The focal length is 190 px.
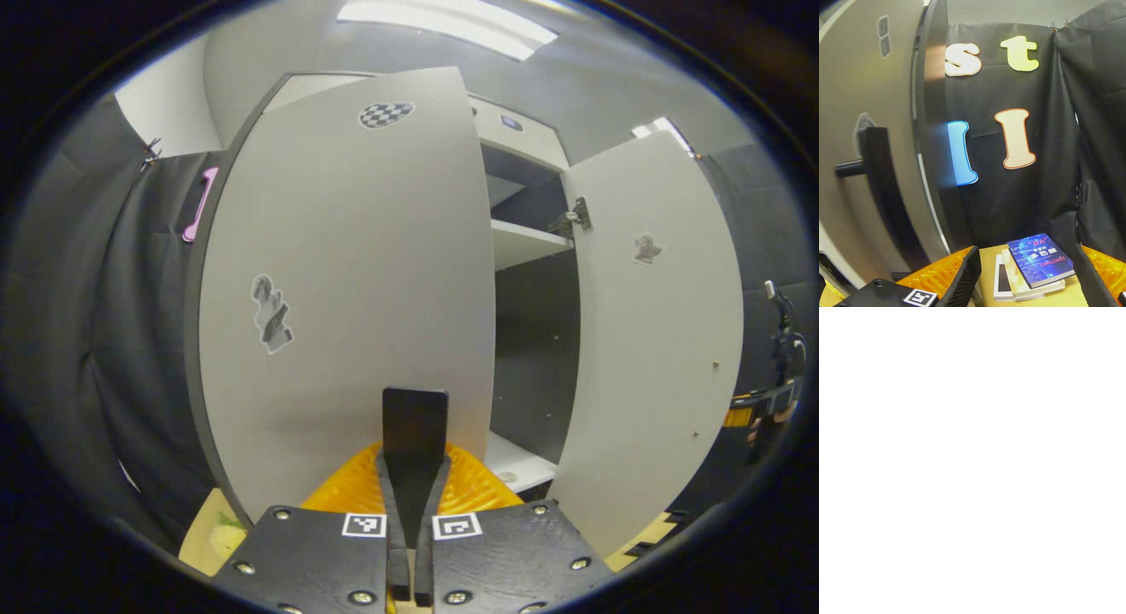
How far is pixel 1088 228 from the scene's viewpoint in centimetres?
72.5

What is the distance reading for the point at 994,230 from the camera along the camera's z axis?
88.0 cm

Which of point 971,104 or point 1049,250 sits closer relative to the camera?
point 1049,250

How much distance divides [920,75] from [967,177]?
0.582 meters

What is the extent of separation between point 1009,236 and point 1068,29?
4.350 ft

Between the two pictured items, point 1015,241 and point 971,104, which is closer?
point 1015,241

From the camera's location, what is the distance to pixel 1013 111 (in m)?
0.863

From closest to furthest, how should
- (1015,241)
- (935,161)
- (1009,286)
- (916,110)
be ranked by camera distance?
1. (916,110)
2. (935,161)
3. (1009,286)
4. (1015,241)

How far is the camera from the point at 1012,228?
89.3cm

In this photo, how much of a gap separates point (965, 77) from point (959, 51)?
0.172m

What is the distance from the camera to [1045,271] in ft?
1.438

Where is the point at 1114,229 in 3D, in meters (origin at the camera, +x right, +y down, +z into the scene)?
(0.610, 0.383, 0.606)

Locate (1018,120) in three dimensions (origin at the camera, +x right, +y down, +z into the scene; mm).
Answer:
(210, -179, 866)

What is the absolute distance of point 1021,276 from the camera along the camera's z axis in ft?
1.581

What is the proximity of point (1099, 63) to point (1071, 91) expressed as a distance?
247mm

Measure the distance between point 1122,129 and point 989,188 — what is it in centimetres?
63.8

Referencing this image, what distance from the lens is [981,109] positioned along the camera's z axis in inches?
33.26

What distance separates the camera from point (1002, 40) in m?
0.861

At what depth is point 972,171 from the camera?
81.6 cm

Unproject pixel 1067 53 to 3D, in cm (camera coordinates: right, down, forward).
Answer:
(43.6, -60.9, 76.6)

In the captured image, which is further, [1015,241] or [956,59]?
[956,59]

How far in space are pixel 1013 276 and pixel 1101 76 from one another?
2.991 ft

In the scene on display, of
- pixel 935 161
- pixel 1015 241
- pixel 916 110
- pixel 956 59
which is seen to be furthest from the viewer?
pixel 956 59
